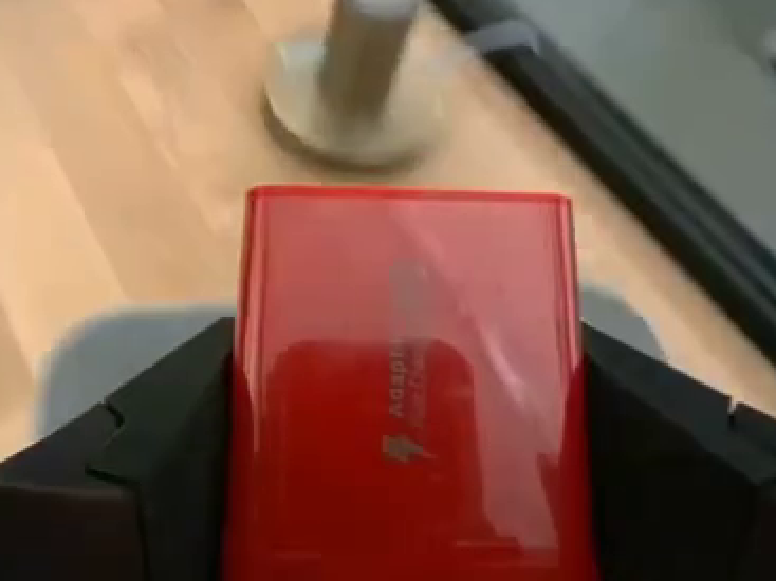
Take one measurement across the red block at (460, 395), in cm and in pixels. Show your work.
True span ≈ 4.3 cm
Edge pixels: (233, 395), (584, 395)
Apparent span = 584 - 233 = 351 px
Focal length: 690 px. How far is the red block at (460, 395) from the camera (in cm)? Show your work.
Distance = focal length × true span / apparent span = 690 × 4.3 / 351 = 8.5 cm
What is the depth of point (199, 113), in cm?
36.1
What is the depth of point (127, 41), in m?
0.38
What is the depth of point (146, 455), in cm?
6.4
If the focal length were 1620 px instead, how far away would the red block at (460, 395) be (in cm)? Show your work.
Distance = focal length × true span / apparent span = 1620 × 4.3 / 351 = 19.8 cm
